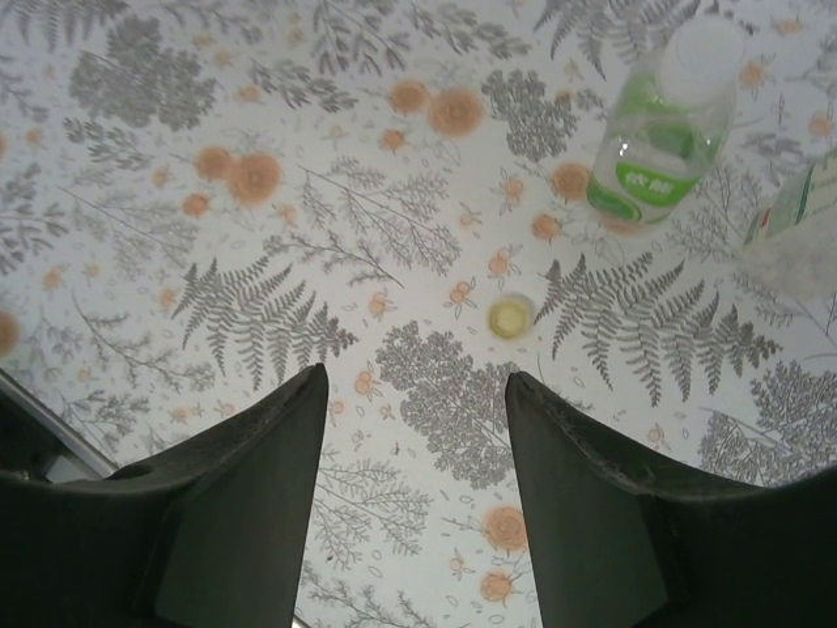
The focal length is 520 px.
(1) In a horizontally flipped copy of this photo, which side of the pale yellow bottle cap at (510,315) would the white cap at (700,59) be on: left or right? Answer in JSON.
Solution: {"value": "left"}
(2) If an editor dragged the two together until they overlapped, respecting occlusion by depth, which of the white cap at (700,59) or the pale yellow bottle cap at (510,315) would stay fully visible? Answer in JSON.
Solution: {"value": "the white cap"}
(3) In the OpenGL convention, where the camera looks down the negative z axis, which object has a z value nearer to zero, the pale yellow bottle cap at (510,315) or the white cap at (700,59)? Answer in JSON.
Solution: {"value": "the white cap"}
(4) Scrolling through this picture from its upper end, which of the pale yellow bottle cap at (510,315) or the green-tinted bottle at (661,138) do you come across first? Answer in JSON.
Solution: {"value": "the green-tinted bottle"}
(5) From the camera's view, to sweep the green-tinted bottle at (661,138) away from the gripper, do you sweep to the left? Answer in JSON.
Solution: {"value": "no"}
(6) Someone told to hand over the right one of the pale yellow bottle cap at (510,315) and the green-tinted bottle at (661,138), as seen in this photo, gives the pale yellow bottle cap at (510,315). Was that wrong? Answer in JSON.
Solution: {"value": "yes"}
